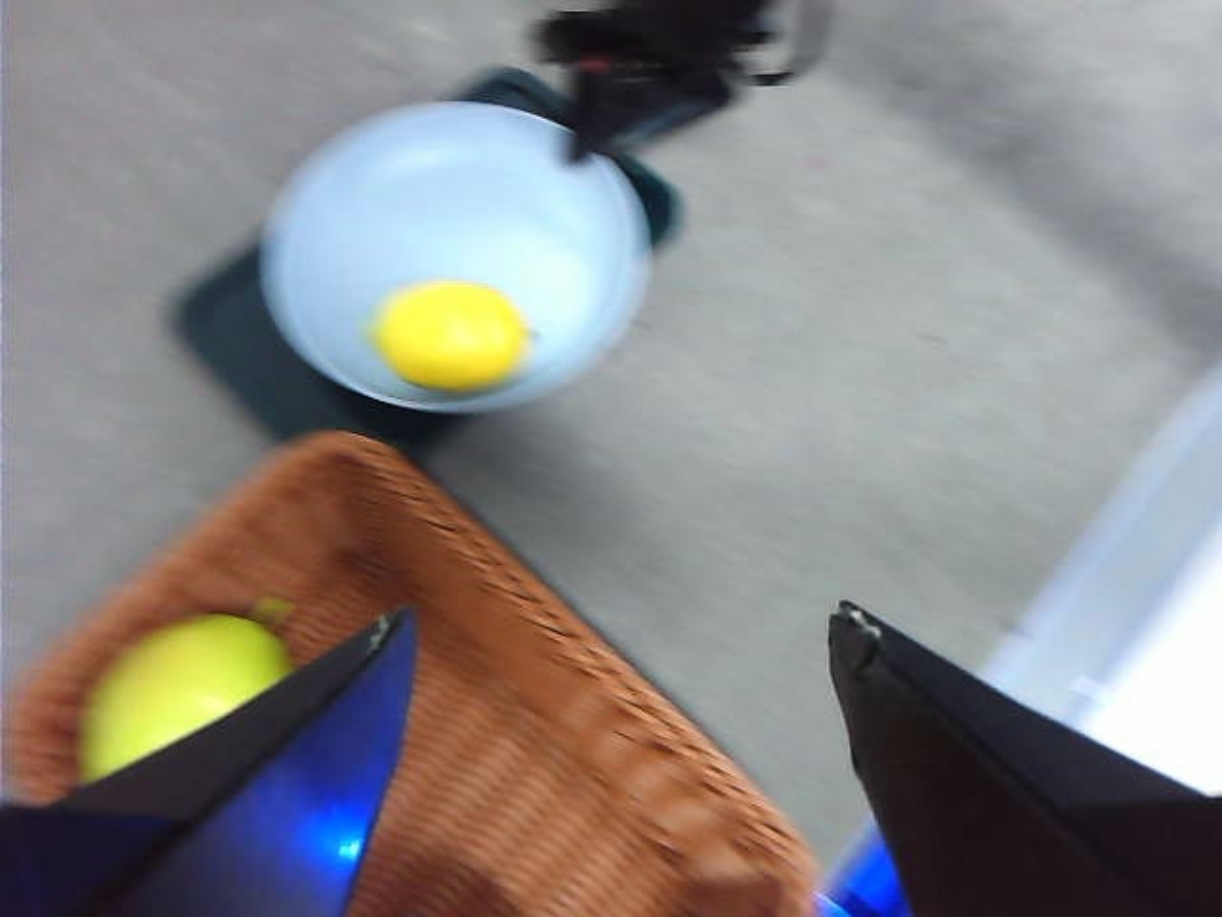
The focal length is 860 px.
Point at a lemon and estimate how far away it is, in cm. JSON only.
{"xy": [453, 335], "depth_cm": 43.0}
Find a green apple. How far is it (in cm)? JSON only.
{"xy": [174, 684], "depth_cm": 33.9}
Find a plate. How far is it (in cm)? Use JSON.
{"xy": [499, 191], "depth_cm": 53.5}
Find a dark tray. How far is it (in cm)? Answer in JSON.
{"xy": [231, 344], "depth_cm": 49.3}
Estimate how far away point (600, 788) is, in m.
0.40
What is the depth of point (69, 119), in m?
0.56
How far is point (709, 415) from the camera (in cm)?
48.0
